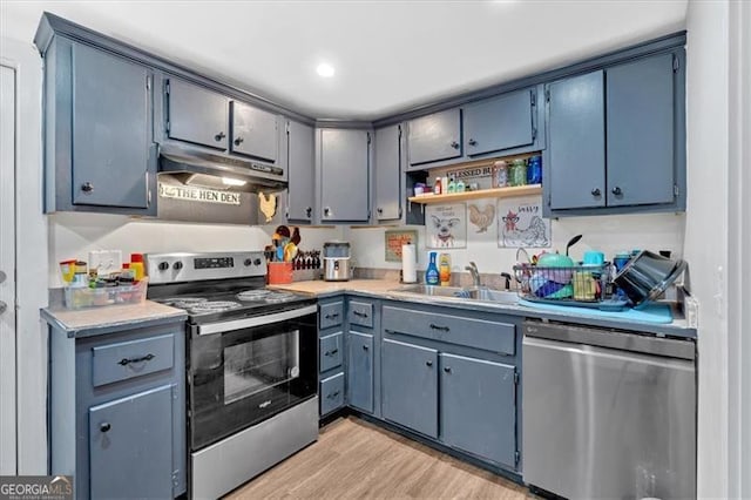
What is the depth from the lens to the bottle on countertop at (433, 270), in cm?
280.5
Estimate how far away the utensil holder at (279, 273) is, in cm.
288.1
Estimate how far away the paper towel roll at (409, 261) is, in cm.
292.8
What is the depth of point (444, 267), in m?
2.783
